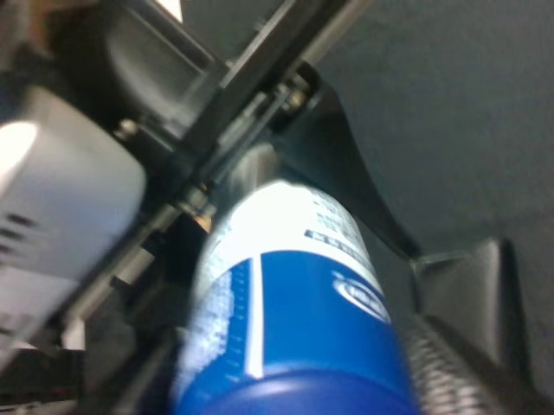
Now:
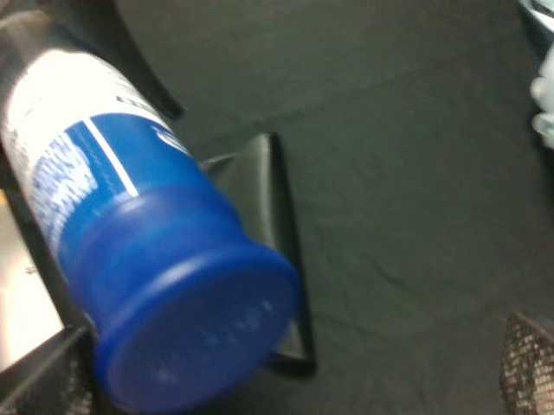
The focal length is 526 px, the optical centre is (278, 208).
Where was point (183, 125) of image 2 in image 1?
[398, 218]
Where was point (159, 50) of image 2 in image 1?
[380, 139]
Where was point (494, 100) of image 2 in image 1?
out of view
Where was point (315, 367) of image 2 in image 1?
out of view
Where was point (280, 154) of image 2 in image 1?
[513, 264]
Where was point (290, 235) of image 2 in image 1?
[520, 366]
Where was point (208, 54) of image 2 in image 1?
[432, 143]
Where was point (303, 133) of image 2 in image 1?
[543, 239]
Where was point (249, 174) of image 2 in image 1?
[473, 285]
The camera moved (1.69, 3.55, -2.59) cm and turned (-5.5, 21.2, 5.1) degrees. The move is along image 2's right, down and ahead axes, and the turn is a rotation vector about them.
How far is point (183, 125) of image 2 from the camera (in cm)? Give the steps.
Match in image 1: (398, 218)
Lens distortion: small
With the camera's turn undone = (398, 218) rotated by (5.5, -21.2, -5.1) degrees = (199, 165)
Disparity in y = 165 - 125 = 40 px
Pixels from centre = 165 - 208 = -43 px
Depth = (focal length * move down - pixels from centre * move ahead) / disparity = (526 * 3.55 - (-43) * (-2.59)) / 40 = (1867.3 - 111.37) / 40 = 1755.93 / 40 = 43.9 cm
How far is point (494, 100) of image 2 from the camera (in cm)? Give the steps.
Match in image 1: out of view, so can't triangulate
Estimated depth ≈ 42.0 cm
